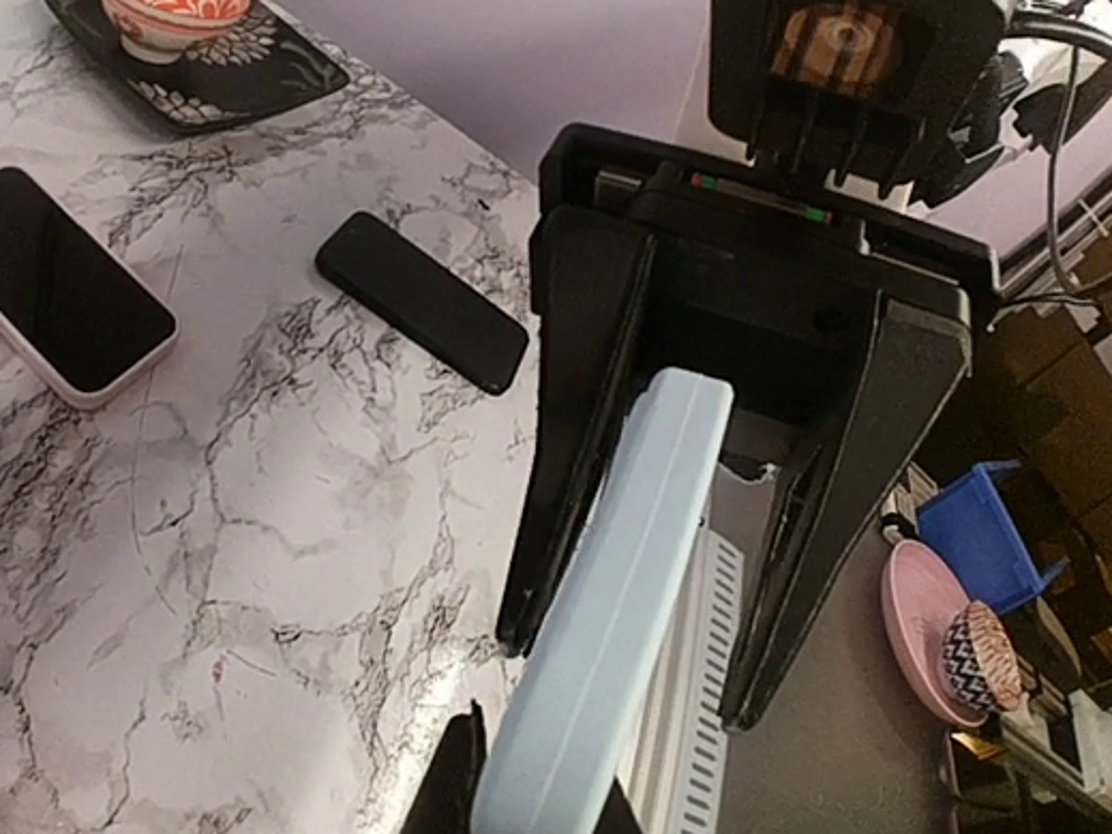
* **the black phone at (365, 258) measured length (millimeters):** 145
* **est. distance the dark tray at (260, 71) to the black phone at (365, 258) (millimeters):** 202
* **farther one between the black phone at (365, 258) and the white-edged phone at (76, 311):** black phone
